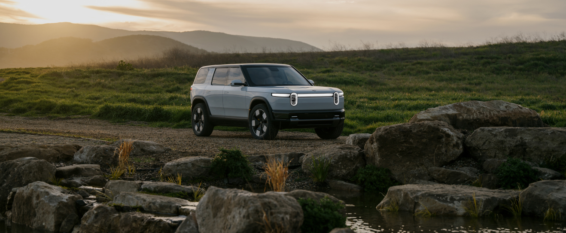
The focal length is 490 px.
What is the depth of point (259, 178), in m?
7.89
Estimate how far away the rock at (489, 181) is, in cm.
746.9
